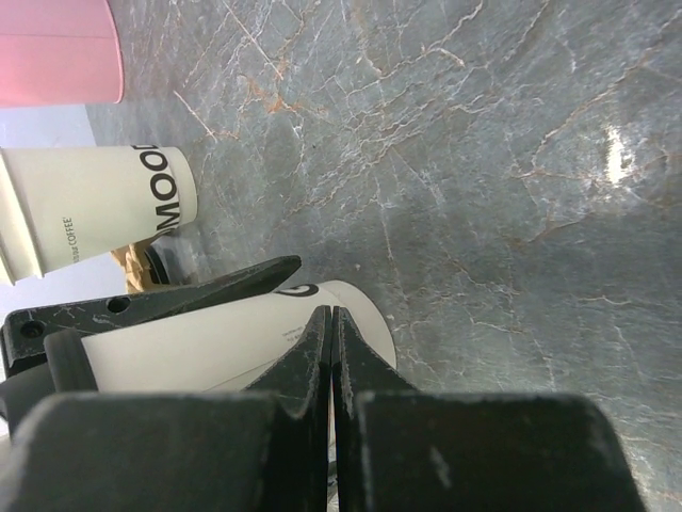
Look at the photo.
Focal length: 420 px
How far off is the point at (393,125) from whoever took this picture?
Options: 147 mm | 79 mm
147 mm
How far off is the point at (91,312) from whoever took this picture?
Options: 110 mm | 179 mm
179 mm
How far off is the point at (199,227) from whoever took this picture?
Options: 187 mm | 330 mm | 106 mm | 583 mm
330 mm
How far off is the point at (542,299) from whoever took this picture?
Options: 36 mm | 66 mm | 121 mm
121 mm
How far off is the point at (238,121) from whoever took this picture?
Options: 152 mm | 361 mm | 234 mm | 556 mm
234 mm
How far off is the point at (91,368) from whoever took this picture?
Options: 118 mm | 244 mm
118 mm
